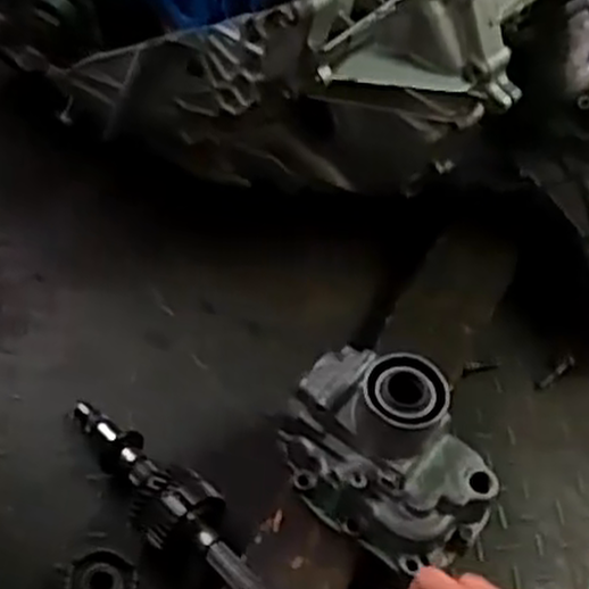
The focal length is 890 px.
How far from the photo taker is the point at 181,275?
3.038 ft

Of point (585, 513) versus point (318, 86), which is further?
point (585, 513)

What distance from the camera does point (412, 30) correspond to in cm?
77.4

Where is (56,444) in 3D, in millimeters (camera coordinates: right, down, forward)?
(-214, 134, 787)

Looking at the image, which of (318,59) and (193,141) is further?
(193,141)

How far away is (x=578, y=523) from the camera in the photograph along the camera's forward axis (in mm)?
821

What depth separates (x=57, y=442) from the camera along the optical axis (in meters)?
0.787

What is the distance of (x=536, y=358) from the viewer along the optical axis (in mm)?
935

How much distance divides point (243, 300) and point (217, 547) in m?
0.292

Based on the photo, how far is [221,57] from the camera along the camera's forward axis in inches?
29.63

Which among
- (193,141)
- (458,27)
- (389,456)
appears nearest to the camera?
(389,456)

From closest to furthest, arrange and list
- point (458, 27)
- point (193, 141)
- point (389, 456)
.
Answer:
point (389, 456) < point (458, 27) < point (193, 141)

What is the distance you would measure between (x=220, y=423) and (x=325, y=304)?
0.195 m

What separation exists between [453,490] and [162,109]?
0.446m

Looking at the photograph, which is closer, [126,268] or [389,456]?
[389,456]

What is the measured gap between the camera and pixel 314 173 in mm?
956

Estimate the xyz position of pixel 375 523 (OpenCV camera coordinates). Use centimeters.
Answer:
(6.4, 18.2, 70.9)

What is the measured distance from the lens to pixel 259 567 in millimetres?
711

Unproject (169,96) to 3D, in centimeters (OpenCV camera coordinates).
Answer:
(-11.7, -18.6, 83.8)

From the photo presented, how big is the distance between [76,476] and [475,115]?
490 millimetres

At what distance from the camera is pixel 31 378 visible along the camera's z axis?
0.830 m

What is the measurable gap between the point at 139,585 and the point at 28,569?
0.308ft

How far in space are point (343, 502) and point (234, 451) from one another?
0.427 feet
